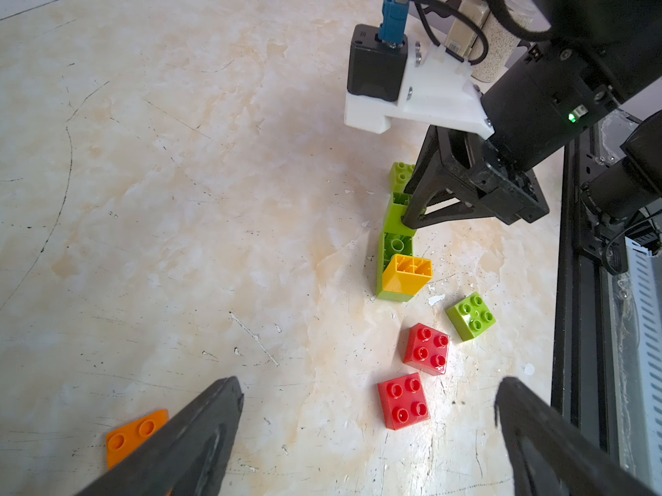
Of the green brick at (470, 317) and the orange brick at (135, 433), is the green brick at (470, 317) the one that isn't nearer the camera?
yes
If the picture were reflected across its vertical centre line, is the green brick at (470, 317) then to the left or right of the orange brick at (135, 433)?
left
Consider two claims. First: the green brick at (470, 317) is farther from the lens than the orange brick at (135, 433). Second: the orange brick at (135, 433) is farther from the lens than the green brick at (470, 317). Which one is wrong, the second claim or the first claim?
the second claim
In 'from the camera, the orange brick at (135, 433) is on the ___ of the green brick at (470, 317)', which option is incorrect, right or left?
right
